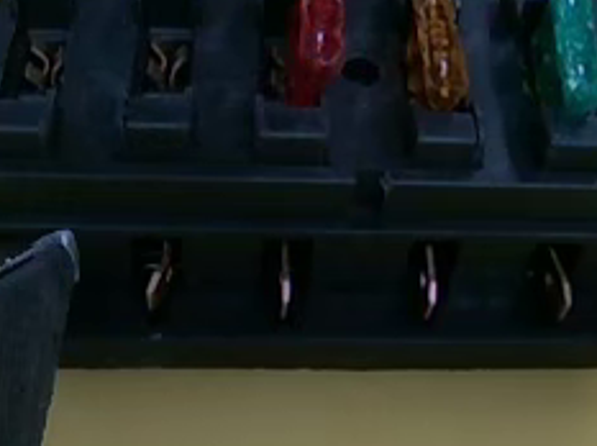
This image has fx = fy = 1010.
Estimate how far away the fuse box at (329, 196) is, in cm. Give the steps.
Physical size ≈ 4.5 cm
Edge pixels: (328, 367), (332, 6)
Size in the image = sqrt((332 - 328)^2 + (367 - 6)^2) = 361 px
Depth = focal length * physical size / size in the image = 1010 * 4.5 / 361 = 12.6 cm
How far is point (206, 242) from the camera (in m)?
0.118
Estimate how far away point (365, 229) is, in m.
0.118
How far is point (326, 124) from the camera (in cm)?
11.5
